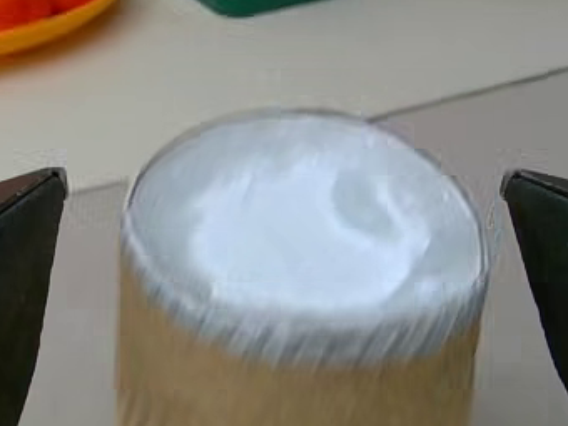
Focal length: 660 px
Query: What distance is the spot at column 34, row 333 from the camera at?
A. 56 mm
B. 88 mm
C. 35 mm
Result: B.
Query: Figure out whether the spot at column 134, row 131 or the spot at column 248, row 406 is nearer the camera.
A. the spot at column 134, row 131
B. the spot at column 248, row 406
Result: B.
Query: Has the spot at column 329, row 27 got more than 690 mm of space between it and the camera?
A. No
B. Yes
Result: A.
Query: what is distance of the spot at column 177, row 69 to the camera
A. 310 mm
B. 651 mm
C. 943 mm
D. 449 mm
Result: A.
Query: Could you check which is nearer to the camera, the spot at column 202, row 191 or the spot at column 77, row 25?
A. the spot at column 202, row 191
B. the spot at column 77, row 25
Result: A.
